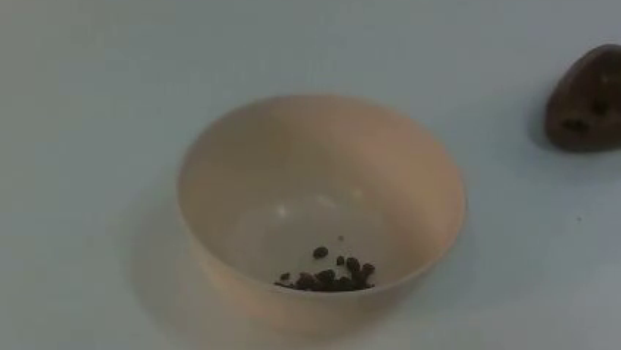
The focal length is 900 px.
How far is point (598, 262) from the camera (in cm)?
50.7
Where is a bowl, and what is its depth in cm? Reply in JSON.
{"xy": [295, 175], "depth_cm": 52.1}
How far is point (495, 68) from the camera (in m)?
0.62
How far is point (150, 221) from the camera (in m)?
0.54
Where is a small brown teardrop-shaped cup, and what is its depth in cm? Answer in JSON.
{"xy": [596, 101], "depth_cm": 56.3}
